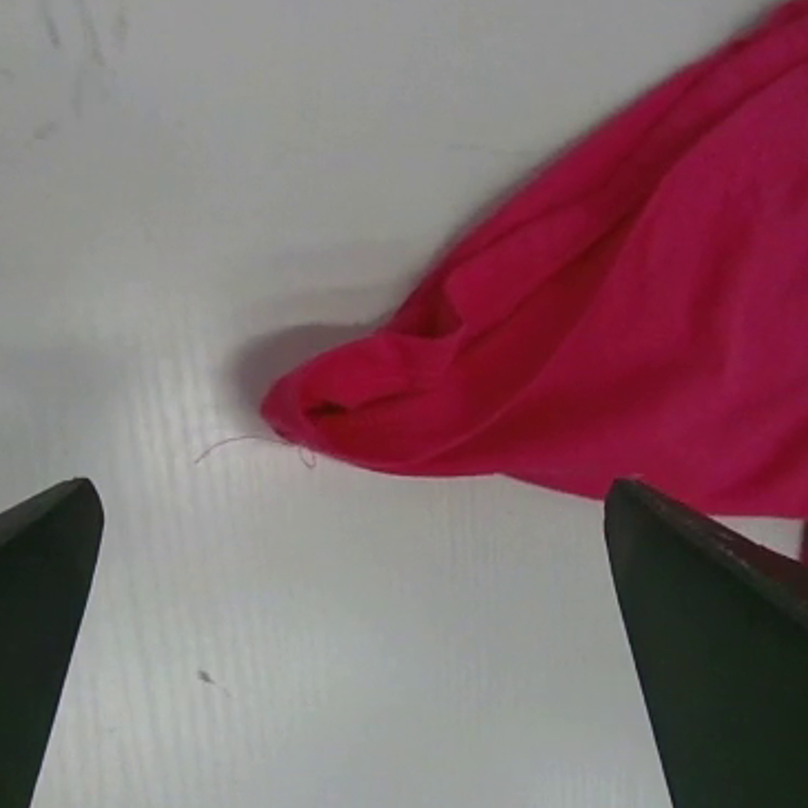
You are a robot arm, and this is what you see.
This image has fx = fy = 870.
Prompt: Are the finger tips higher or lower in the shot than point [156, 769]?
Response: higher

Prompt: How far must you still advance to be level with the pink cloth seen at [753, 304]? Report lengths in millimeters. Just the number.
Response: 201

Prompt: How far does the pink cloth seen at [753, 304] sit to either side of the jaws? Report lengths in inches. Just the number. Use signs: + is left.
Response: -7.1

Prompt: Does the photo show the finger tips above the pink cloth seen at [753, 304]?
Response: no

